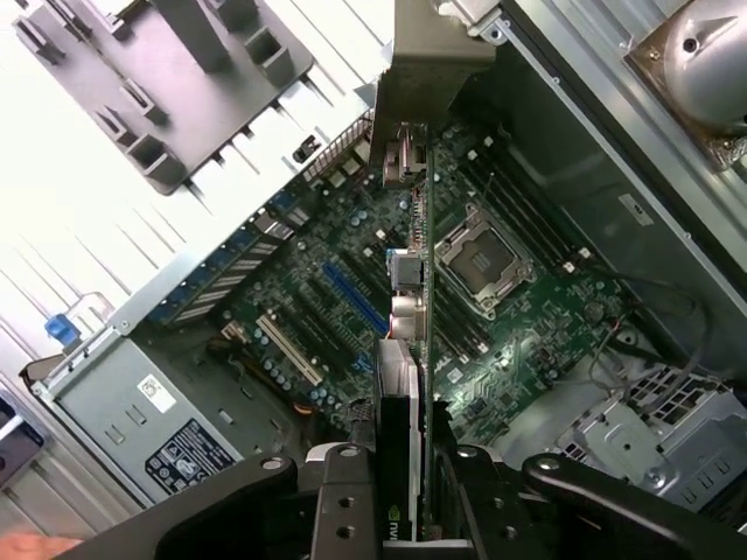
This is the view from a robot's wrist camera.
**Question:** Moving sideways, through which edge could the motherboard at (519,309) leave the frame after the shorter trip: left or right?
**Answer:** Right

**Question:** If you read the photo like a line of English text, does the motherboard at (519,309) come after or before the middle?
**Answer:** After

